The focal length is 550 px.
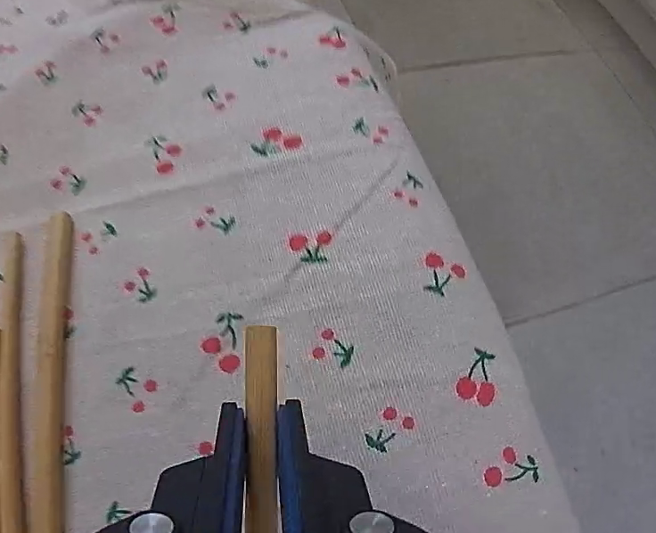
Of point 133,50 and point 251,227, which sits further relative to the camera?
point 133,50

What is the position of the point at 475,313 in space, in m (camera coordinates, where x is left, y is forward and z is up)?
(-0.046, 0.167, -0.014)

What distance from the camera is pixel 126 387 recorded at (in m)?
0.15

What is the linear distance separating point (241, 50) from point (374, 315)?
0.13m

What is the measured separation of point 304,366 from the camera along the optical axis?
0.516 feet

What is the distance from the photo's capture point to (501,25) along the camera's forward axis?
61.8 centimetres

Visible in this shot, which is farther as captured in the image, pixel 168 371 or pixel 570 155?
pixel 570 155

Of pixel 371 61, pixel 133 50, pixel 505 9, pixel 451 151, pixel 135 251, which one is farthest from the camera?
pixel 505 9

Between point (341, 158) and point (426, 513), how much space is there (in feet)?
0.39

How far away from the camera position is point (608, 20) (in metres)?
0.64

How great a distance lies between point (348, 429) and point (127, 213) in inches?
4.07

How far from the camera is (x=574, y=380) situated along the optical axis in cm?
42.3

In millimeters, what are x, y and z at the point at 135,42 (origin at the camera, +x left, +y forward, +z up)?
(82, 216, 99)

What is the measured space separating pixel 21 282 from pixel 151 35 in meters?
0.12

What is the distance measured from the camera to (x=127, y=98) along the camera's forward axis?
8.05 inches

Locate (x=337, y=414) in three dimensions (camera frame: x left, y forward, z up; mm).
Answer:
(-3, 151, -41)

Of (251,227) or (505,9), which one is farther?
(505,9)

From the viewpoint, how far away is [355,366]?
0.517 feet

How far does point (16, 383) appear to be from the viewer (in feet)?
0.49

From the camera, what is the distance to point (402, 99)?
55.4 cm

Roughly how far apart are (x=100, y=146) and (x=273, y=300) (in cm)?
9.4

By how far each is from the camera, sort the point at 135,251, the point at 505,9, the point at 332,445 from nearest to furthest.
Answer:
the point at 332,445, the point at 135,251, the point at 505,9

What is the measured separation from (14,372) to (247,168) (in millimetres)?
105
